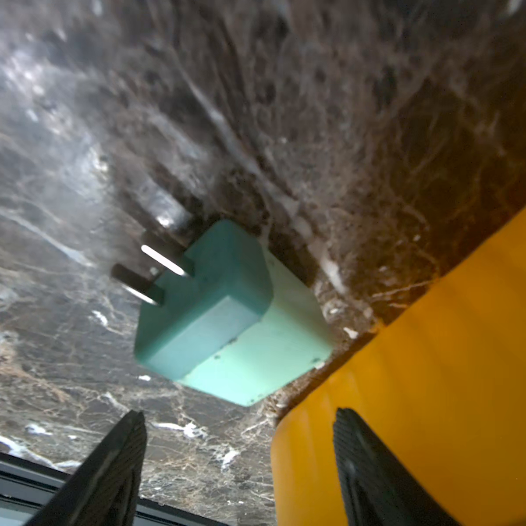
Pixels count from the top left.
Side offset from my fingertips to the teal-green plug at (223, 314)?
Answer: 0.3 centimeters left
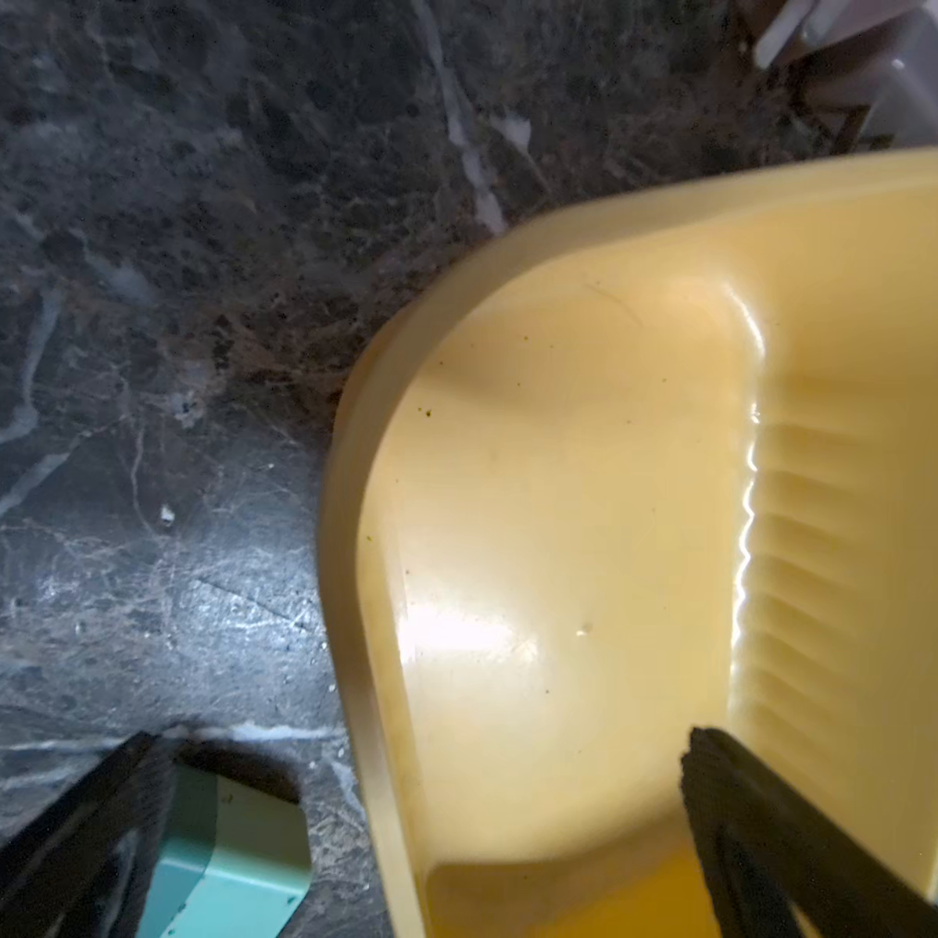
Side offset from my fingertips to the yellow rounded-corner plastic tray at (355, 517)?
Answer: 1.0 centimeters left
